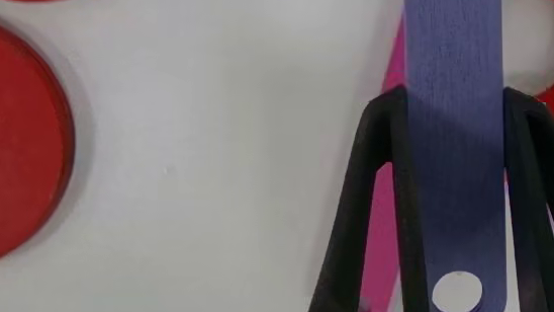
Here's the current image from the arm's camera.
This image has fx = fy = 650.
In camera coordinates, the point at 218,86 has a depth of 19.1 cm.
Looking at the short purple strip at 454,83 and the point at 39,78, what sits nearer the lens is the short purple strip at 454,83.
In camera coordinates, the point at 172,17 has a depth of 19.1 cm.
In this image, the depth of the point at 105,308 is roughly 20.0 cm.
Weighing the point at 456,230 against the point at 330,139 for camera distance, the nearer is the point at 456,230.
The camera sees the point at 39,141 at a depth of 19.1 cm.
